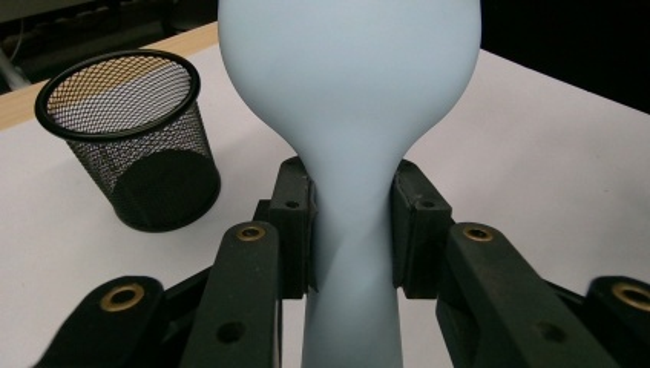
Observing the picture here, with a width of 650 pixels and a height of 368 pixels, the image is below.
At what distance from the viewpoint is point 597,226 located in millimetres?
272

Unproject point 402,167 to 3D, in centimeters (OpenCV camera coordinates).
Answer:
(2.5, -0.5, 10.6)

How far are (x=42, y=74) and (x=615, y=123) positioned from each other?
1861mm

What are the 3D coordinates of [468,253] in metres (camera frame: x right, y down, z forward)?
(0.029, 0.014, 0.067)

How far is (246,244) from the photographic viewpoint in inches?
2.75

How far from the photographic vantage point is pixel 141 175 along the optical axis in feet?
0.67

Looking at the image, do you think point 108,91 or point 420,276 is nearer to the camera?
point 420,276

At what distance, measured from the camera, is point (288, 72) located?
0.278ft

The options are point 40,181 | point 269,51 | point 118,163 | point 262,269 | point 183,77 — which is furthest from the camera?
point 40,181

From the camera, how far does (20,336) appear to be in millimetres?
197

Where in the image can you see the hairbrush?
(348, 115)

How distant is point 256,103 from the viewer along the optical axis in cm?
9.3

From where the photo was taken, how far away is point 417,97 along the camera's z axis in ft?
0.28

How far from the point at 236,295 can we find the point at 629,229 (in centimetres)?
34.2

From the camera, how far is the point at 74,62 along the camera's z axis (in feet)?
4.74

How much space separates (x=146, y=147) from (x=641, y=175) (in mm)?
418

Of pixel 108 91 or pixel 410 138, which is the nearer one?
pixel 410 138

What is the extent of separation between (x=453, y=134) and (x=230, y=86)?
0.24 metres
